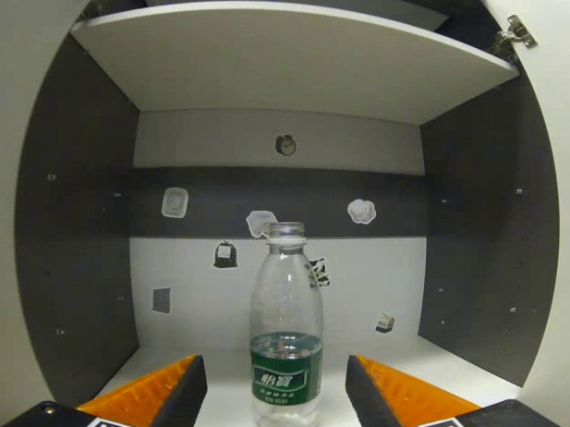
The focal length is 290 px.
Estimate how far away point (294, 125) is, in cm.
44.8
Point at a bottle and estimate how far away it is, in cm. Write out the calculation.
Location: (286, 333)
Edge pixels: (248, 331), (322, 331)
Apparent size = 322 − 248 = 74 px
Physical size ≈ 5.9 cm
Distance = focal length × physical size ÷ apparent size = 290 × 5.9 ÷ 74 = 23.1 cm
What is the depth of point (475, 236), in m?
0.354
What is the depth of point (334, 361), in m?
0.404
